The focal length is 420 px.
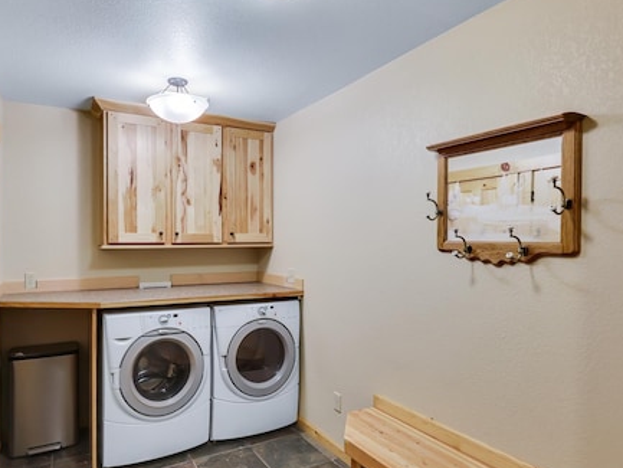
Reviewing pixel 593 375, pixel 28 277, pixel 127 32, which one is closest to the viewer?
pixel 593 375

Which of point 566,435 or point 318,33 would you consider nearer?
point 566,435

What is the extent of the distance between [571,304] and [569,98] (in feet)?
2.40

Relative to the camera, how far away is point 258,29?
6.10 feet

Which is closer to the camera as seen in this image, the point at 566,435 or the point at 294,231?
the point at 566,435

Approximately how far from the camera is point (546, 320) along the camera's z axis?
165 cm

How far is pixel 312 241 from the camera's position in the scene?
2.94m

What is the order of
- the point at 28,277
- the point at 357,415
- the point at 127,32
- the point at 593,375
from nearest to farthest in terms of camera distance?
1. the point at 593,375
2. the point at 127,32
3. the point at 357,415
4. the point at 28,277

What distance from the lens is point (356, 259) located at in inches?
100

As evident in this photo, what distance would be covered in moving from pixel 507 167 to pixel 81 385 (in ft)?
9.78

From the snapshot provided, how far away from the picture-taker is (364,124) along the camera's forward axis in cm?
250

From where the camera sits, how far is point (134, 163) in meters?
2.81

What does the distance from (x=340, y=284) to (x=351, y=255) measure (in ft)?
0.73

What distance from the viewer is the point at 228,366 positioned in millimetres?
2745

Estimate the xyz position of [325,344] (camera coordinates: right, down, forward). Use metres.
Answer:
(0.08, 0.75, 2.80)

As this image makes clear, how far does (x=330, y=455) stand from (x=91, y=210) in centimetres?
239

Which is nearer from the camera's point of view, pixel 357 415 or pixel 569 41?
pixel 569 41

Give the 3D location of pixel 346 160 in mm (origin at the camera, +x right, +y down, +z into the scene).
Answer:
(200, -456, 2638)

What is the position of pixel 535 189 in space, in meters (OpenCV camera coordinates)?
(0.83, -0.17, 1.68)

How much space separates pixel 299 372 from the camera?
10.0 ft

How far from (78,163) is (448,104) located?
250cm

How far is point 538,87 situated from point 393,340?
4.38 ft

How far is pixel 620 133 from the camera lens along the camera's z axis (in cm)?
148
